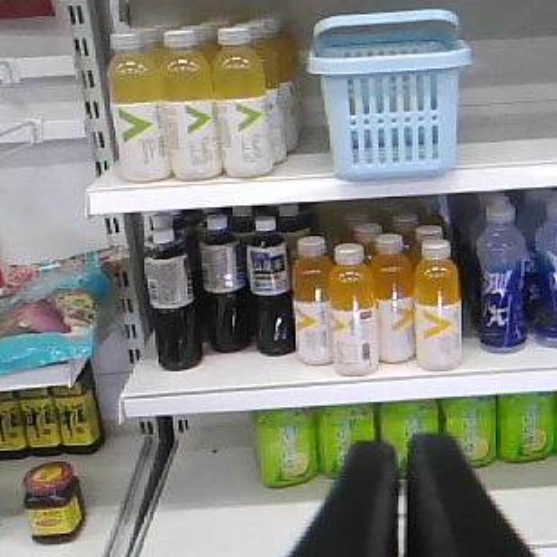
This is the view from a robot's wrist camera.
Question: Wider than 4 cm? I mean the bottle at pixel x=136, y=78.
Answer: yes

Question: Measure the bottle at pixel x=136, y=78 for me, longest side. Answer in centimetres. Digits only.
Answer: 18.3

Question: The basket handle at pixel x=424, y=15 — depth, in centimetres? Digits only.
Answer: 104.1

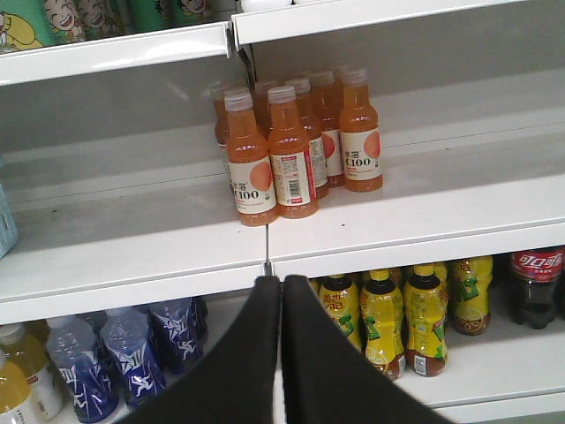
Question: The bottle at pixel x=289, y=143 — depth, in centimetres? Digits only.
Answer: 63.6

